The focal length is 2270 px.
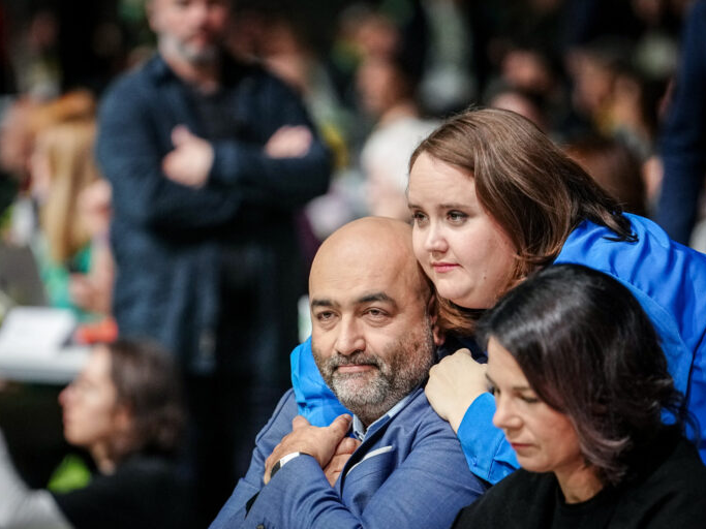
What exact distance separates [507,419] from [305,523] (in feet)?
2.43

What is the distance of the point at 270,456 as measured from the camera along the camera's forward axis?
4574mm

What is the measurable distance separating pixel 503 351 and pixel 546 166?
2.64 ft

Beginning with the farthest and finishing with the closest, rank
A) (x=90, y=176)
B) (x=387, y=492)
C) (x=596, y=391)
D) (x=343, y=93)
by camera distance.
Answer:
(x=343, y=93), (x=90, y=176), (x=387, y=492), (x=596, y=391)

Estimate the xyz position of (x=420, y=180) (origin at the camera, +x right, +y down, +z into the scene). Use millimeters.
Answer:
(128, -160, 4309)

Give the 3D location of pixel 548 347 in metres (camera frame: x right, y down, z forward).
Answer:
(0.28, 0.12, 3.31)

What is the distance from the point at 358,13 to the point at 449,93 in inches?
55.4

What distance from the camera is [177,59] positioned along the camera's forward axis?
8.31 meters

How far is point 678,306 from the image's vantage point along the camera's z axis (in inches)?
155

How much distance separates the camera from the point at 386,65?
49.5 ft

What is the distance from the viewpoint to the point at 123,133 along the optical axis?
26.8ft

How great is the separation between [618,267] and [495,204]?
372mm

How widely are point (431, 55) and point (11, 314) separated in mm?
8863

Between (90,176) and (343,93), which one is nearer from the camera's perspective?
(90,176)

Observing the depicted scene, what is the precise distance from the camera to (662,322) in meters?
3.67

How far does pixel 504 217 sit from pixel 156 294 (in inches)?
165

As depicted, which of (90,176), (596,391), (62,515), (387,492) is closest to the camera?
(596,391)

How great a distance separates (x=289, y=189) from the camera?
8.15 metres

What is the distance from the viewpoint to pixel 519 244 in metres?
4.23

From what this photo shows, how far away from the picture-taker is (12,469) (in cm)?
784

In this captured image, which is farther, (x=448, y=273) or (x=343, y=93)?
(x=343, y=93)

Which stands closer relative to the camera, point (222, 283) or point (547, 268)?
point (547, 268)

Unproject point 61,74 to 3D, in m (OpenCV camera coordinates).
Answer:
(-2.11, -1.37, 16.40)
